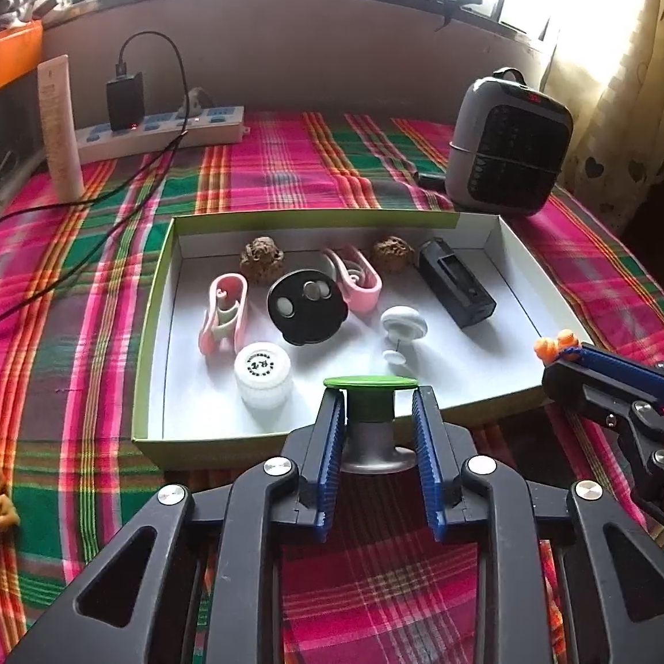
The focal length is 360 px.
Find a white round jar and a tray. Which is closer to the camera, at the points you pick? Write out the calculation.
White round jar: at (261, 374), depth ≈ 15.1 cm
Tray: at (216, 447), depth ≈ 11.5 cm
Compare the depths: 11.5 < 15.1
Closer to the camera: tray
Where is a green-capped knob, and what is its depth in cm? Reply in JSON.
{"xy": [370, 396], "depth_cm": 11.0}
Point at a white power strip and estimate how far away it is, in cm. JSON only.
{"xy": [162, 129], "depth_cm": 31.2}
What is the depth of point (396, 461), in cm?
10.6
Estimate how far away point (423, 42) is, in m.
0.477
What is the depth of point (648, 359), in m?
0.242
